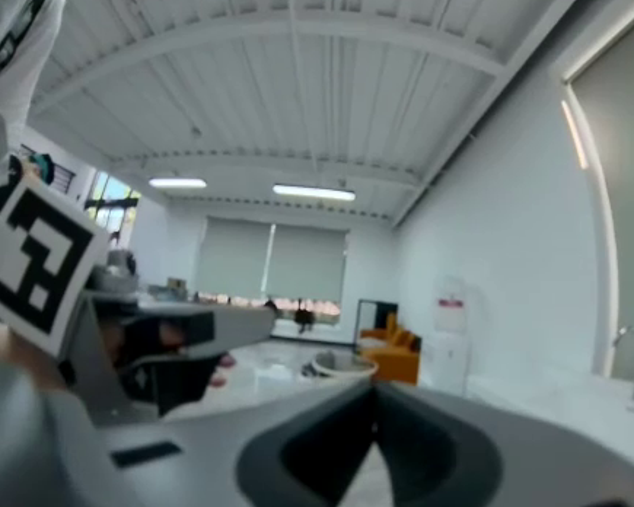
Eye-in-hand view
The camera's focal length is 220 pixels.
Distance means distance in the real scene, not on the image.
How far are the spot at pixel (242, 311) and the spot at pixel (550, 417) from each other?
Answer:
~72 centimeters
Answer this for the image: the spot at pixel (190, 200) closer to the camera than the spot at pixel (550, 417)? Yes or no?
Answer:
no
Which is at a greater distance from the camera, the spot at pixel (203, 175) or the spot at pixel (242, 311)?
Answer:
the spot at pixel (203, 175)
So how far away from us is the spot at pixel (401, 156) in this picture?
Answer:
~251 centimeters
Which of the spot at pixel (398, 313) and the spot at pixel (248, 331) is at the greater distance from the camera?
Answer:
the spot at pixel (398, 313)
Length of the straight line joining the spot at pixel (203, 175) and the spot at pixel (398, 313)?
Answer:
~440 centimeters
